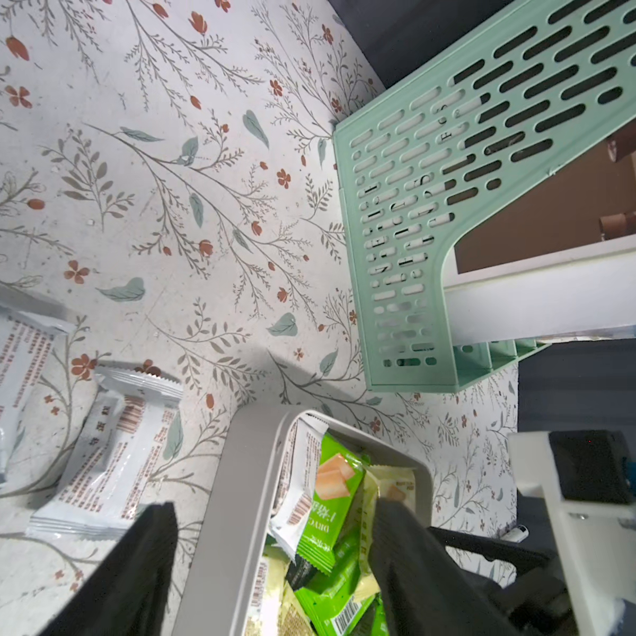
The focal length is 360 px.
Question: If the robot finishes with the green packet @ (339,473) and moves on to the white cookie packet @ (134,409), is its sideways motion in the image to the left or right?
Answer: left

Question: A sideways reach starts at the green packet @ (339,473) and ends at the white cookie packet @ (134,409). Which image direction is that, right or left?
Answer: left

